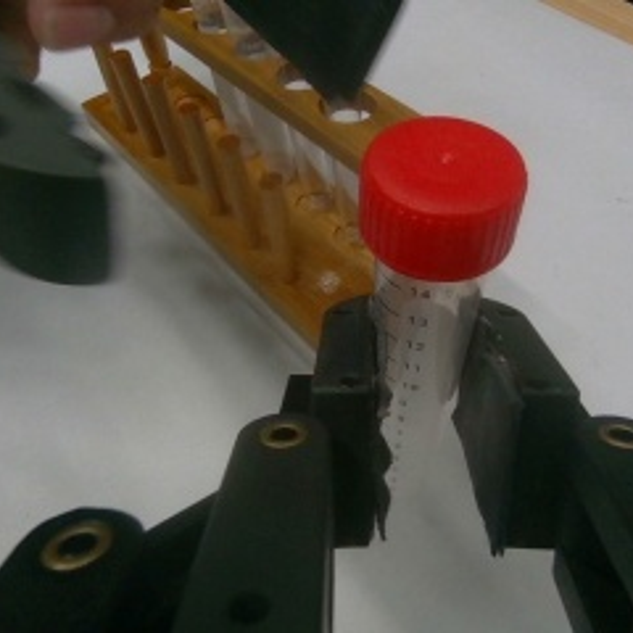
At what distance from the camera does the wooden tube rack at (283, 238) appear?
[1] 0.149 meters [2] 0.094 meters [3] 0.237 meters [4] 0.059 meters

[3]

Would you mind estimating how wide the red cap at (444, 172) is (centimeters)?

1.5 centimeters

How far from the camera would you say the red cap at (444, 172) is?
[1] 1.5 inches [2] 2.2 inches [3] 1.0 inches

[2]

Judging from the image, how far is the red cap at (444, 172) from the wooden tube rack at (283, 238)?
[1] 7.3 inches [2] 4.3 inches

[1]

